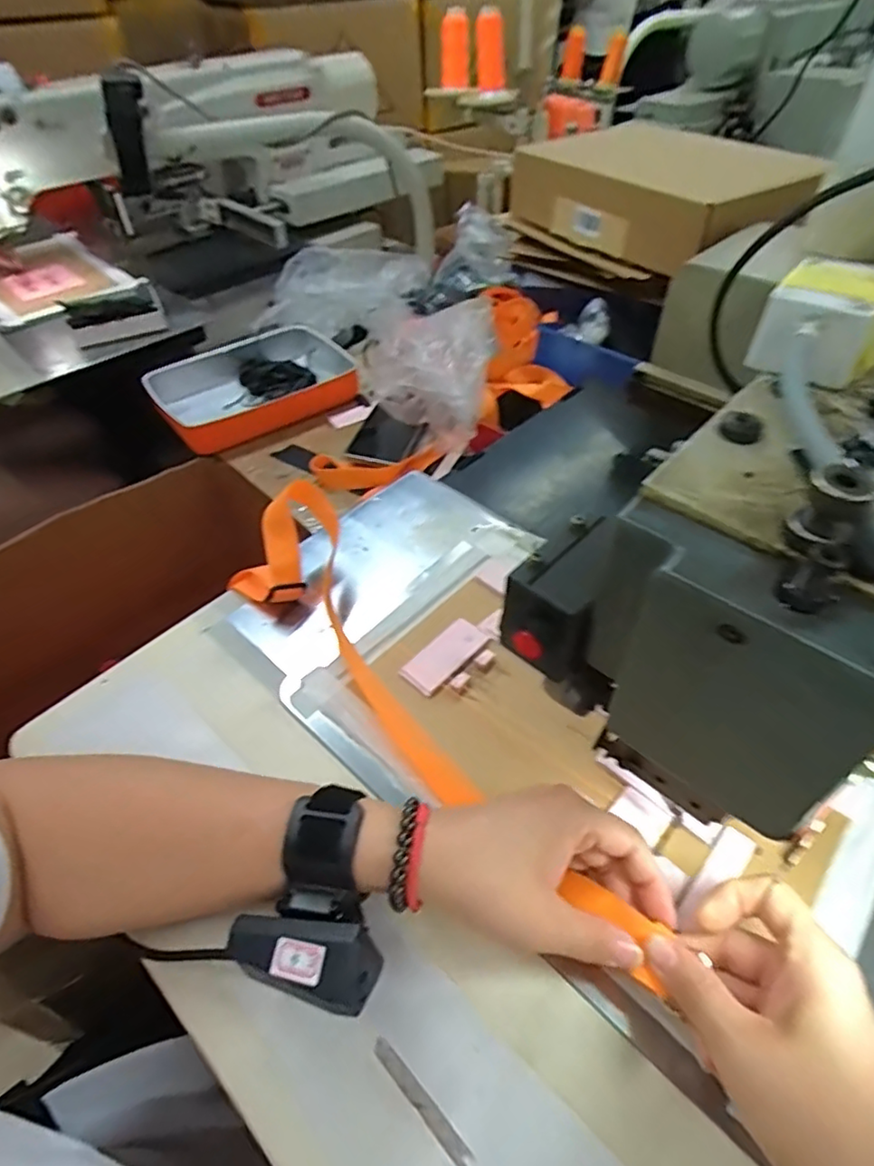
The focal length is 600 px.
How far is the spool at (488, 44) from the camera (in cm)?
106.2
